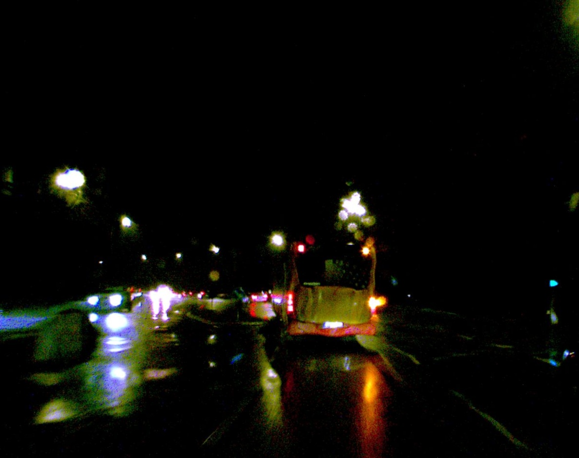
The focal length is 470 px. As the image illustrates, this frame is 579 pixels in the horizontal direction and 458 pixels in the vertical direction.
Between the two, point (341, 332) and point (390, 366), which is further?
point (341, 332)

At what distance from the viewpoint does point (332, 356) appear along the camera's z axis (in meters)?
12.6

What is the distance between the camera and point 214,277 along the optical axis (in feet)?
73.6

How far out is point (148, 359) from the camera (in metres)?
10.7

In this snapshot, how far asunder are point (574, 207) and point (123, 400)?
65.9 ft

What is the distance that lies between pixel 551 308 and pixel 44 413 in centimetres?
2629

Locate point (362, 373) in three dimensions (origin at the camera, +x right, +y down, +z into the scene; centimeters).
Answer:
(204, 396, 1265)

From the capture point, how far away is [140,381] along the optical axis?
8.09m

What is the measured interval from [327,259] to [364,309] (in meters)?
1.73

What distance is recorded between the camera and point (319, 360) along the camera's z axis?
41.7 feet

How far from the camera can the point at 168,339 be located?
14.8 meters

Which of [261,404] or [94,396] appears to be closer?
[261,404]

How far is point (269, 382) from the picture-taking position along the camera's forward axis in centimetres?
797

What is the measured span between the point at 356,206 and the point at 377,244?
26.7m

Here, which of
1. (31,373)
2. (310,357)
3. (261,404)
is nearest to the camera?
(261,404)

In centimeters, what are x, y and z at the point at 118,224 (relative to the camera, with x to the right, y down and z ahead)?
(-1379, -13, 4235)

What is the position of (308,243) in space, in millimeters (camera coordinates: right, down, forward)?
(585, 407, 13066)

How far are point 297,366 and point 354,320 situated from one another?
2014mm

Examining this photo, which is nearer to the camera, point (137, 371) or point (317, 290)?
point (137, 371)

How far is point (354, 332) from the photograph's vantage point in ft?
42.0

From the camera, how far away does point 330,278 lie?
13.0 metres

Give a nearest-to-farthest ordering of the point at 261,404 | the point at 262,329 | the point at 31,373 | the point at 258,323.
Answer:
the point at 261,404
the point at 31,373
the point at 262,329
the point at 258,323

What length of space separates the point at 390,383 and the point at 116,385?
443cm
